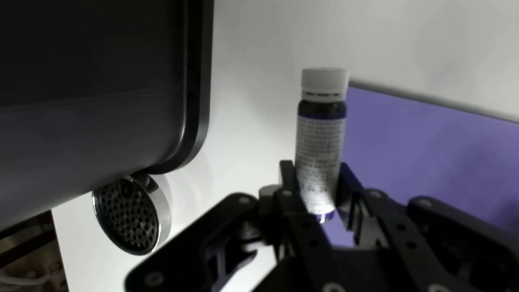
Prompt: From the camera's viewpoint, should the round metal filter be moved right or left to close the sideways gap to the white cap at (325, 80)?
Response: Right

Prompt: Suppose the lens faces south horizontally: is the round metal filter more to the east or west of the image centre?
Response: East

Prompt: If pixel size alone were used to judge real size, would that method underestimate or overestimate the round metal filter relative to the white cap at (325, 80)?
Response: Underestimate

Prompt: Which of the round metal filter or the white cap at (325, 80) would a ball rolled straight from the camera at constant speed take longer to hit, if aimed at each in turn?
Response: The round metal filter

